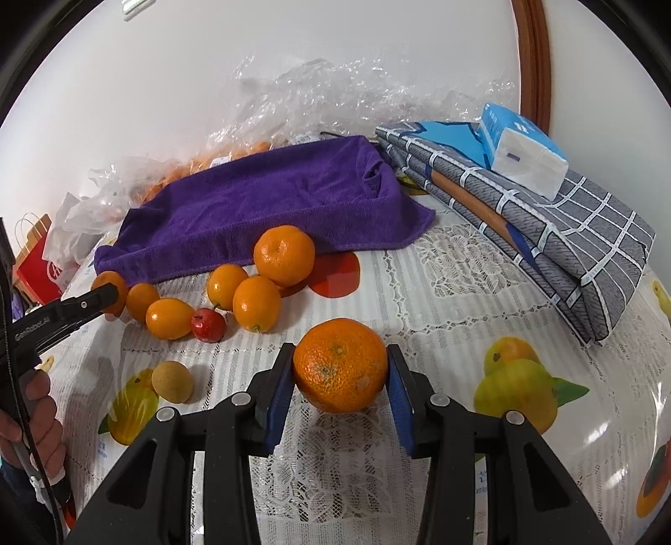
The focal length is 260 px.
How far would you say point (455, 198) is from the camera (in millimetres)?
210

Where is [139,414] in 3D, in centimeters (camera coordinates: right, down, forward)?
(-13.9, 8.9, 12.0)

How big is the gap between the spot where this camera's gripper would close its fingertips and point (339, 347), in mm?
33

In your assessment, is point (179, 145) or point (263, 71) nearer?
point (263, 71)

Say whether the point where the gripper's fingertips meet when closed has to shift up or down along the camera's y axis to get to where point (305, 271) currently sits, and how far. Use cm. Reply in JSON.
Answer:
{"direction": "up", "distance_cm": 4.6}

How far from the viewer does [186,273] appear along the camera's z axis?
0.209 meters

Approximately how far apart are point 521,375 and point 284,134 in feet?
1.475

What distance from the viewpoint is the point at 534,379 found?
0.354 ft

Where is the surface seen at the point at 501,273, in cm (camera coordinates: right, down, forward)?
(11.9, -0.9, 16.5)

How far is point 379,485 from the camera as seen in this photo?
0.291 ft

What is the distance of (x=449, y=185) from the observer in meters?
0.209

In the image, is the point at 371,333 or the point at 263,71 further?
the point at 263,71

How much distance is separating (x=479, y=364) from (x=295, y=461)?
0.358ft

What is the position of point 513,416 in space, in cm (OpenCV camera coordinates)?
(5.4, 4.1, 6.0)

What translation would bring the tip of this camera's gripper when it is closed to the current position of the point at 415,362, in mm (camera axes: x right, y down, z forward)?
(40, 6, 4)

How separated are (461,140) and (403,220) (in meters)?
0.192

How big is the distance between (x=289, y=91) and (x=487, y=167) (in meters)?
0.366

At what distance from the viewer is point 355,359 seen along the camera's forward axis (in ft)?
0.313

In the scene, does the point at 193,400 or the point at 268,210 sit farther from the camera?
the point at 268,210

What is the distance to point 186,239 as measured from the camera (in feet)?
0.631

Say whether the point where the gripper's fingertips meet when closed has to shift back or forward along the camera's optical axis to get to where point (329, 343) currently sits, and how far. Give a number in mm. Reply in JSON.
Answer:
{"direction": "back", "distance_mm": 30}

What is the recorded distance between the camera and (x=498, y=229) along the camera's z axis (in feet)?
0.560

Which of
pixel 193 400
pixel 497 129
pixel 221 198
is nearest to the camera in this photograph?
pixel 193 400

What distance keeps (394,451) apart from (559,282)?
0.145m

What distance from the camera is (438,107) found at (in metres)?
0.364

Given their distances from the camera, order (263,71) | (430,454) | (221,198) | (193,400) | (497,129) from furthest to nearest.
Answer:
(263,71)
(221,198)
(497,129)
(193,400)
(430,454)

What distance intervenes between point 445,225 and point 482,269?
0.192 feet
